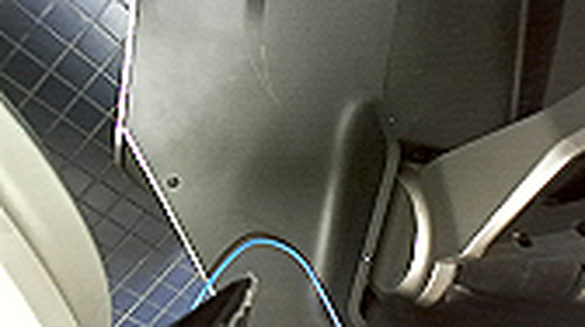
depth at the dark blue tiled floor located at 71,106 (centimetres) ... 52
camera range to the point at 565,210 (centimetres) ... 17
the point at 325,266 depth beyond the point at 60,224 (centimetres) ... 14
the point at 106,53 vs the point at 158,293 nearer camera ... point at 106,53
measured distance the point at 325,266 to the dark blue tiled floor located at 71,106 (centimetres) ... 50
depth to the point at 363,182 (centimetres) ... 28
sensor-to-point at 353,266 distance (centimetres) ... 29
